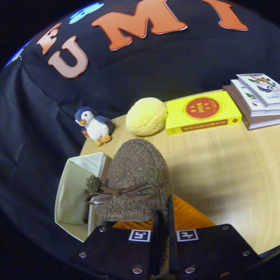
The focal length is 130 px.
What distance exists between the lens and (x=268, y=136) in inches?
9.62

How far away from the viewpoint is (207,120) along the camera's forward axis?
1.205 ft

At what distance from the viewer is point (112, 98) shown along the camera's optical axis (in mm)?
782

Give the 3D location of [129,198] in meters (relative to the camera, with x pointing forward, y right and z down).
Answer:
(0.115, -0.013, 0.065)

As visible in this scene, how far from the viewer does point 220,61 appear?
1.253 feet

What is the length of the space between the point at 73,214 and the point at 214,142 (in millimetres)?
536

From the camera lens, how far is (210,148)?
34.0cm

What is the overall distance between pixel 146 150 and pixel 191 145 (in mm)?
264

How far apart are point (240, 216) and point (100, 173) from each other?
1.137 feet

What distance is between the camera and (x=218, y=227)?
0.054 m

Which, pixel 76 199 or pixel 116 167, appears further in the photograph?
pixel 76 199

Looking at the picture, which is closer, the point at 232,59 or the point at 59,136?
the point at 232,59

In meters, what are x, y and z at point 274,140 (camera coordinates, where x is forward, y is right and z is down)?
(0.224, 0.400, -0.006)

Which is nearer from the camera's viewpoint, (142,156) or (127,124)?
(142,156)

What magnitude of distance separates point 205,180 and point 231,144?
151 mm

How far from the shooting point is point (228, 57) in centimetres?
34.2

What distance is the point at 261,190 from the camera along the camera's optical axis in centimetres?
17.8
